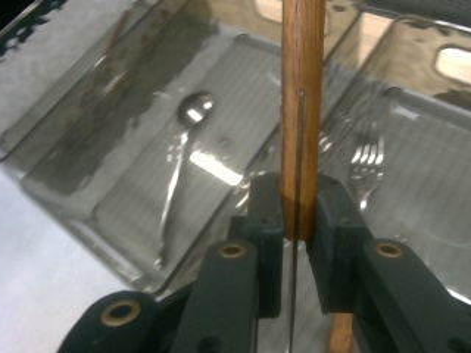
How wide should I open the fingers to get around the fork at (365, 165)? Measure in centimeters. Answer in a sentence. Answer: Edge to edge, the fork at (365, 165) spans 2.5 centimetres.
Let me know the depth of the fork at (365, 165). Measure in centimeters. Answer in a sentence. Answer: Seen from the camera, the fork at (365, 165) lies at a depth of 26.9 centimetres.
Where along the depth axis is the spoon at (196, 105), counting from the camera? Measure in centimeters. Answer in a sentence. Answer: Relative to the camera, the spoon at (196, 105) sits at a depth of 33.4 centimetres.
